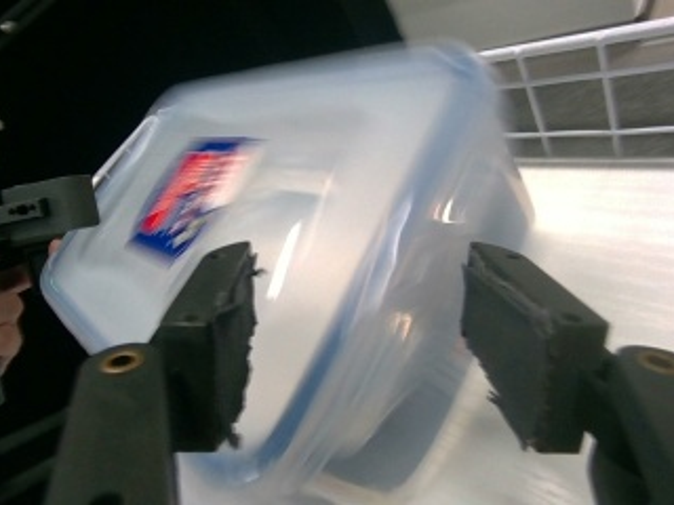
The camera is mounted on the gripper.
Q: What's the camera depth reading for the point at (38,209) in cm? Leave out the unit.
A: 20.8
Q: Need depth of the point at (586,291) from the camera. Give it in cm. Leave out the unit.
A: 34.8
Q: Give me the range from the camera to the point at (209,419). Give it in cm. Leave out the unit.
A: 7.7
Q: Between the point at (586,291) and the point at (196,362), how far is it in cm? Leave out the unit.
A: 34.5
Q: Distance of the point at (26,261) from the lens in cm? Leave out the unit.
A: 25.0
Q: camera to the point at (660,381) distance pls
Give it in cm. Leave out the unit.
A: 6.4
